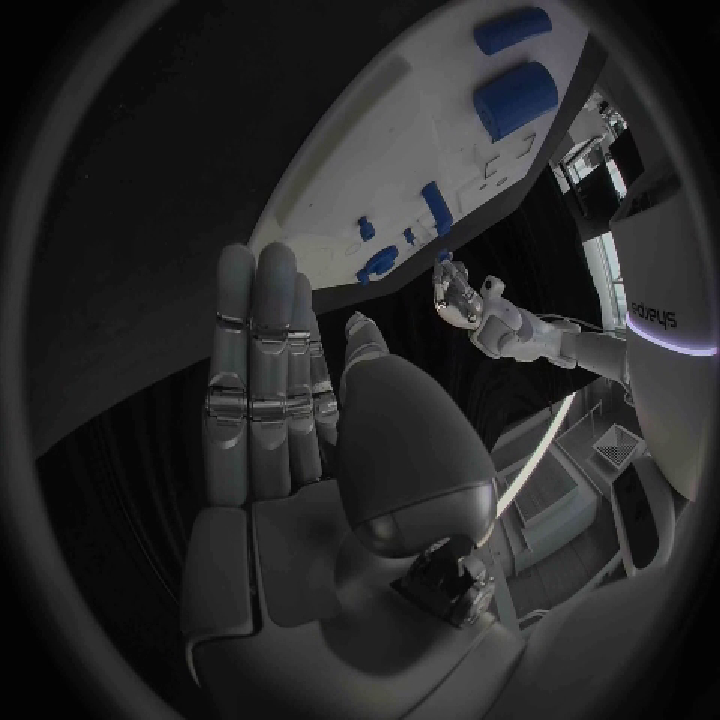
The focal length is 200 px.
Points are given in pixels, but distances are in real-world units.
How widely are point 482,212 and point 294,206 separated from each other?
0.497m

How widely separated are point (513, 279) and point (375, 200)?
1767 millimetres

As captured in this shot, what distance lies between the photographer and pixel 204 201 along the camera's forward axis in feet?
0.272

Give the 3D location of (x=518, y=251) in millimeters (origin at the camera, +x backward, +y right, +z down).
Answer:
(-1189, 1280, -677)

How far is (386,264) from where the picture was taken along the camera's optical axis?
1.077ft

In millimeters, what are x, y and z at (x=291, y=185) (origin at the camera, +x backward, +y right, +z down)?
(-104, -40, -87)

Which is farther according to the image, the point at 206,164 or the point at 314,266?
the point at 314,266

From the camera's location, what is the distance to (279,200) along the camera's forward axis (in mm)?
110

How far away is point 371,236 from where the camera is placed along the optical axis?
6.48 inches

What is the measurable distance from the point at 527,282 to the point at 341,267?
1.761m

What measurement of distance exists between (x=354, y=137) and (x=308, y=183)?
34 millimetres

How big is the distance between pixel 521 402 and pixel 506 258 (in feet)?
3.064

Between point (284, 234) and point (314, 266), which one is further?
point (314, 266)

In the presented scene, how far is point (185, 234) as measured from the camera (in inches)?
3.54

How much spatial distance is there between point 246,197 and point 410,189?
0.134 meters

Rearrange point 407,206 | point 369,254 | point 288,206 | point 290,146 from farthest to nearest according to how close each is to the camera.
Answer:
1. point 369,254
2. point 407,206
3. point 288,206
4. point 290,146

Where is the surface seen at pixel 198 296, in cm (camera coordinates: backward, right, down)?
(-14.7, -14.2, -4.6)

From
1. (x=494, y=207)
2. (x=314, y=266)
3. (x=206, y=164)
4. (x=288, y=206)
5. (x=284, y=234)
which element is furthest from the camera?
(x=494, y=207)

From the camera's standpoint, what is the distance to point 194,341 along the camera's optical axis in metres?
0.201

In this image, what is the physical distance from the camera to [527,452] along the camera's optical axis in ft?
5.502

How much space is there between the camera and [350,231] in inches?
6.73

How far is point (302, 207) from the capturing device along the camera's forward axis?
11.1 centimetres

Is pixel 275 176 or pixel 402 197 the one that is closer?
pixel 275 176
